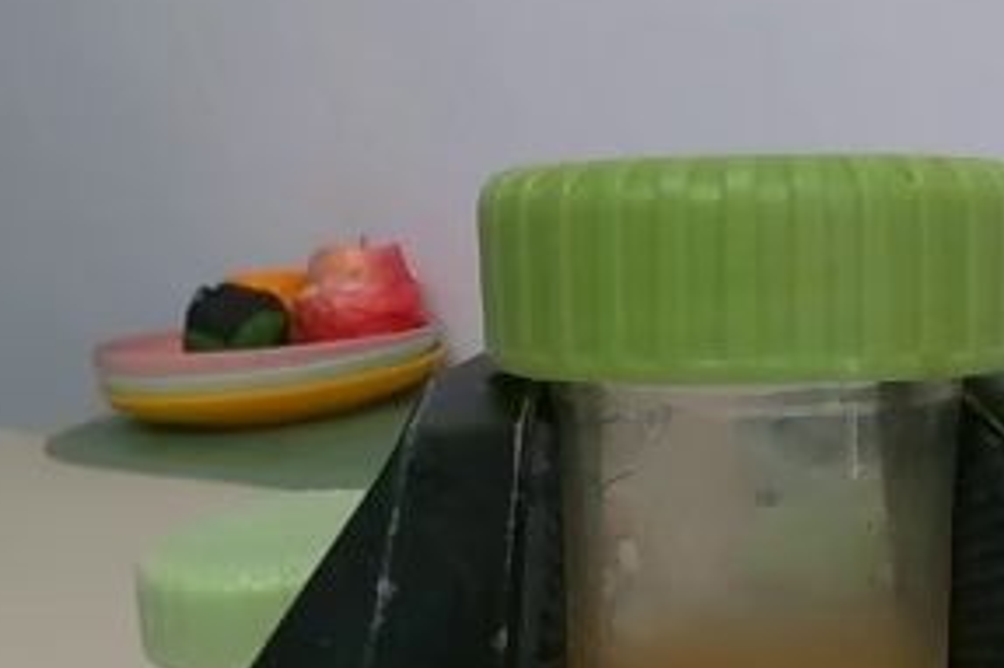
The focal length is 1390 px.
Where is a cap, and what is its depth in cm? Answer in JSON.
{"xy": [781, 267], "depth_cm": 7.4}
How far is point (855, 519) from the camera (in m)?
0.083
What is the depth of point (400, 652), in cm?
6.4
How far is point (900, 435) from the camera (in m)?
0.083
